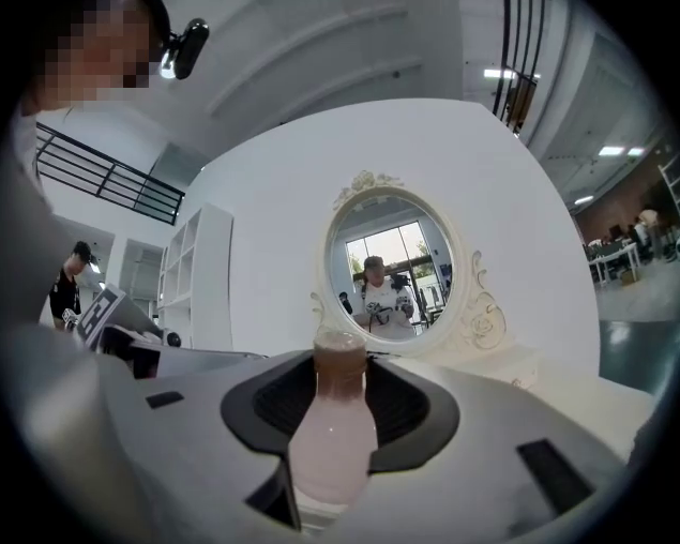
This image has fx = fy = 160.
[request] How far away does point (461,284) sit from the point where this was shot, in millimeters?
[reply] It's about 429 mm away.
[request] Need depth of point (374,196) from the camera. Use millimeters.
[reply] Roughly 618 mm.
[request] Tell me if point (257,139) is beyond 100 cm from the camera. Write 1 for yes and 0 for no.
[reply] 1
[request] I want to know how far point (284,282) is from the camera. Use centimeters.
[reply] 72.9 cm, roughly.
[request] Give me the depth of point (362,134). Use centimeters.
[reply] 69.6 cm, roughly.
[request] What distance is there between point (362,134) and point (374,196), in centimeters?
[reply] I'd say 42.6 cm.
